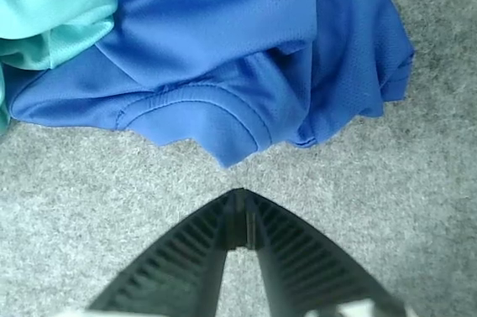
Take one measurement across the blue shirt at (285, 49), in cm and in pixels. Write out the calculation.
Real size ≈ 15.3 cm
Opposite edges: (88, 49), (413, 49)
Apparent size = 413 - 88 = 325 px
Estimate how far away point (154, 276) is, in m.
0.090
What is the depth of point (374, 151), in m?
0.193
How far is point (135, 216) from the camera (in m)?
0.216
